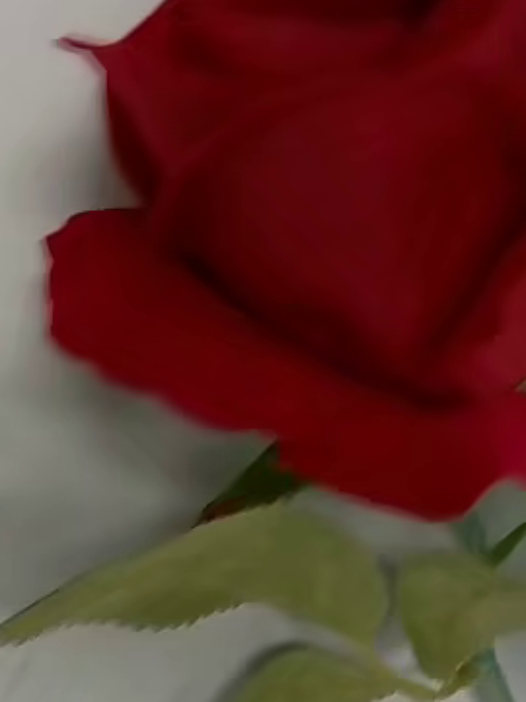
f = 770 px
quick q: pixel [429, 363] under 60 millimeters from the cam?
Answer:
No
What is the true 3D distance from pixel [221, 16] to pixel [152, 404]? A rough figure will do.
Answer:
~63 millimeters
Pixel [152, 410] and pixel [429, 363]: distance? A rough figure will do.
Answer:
~54 millimeters
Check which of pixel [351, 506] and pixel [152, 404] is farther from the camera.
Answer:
Pixel [351, 506]
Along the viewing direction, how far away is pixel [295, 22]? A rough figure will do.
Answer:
~130 millimeters
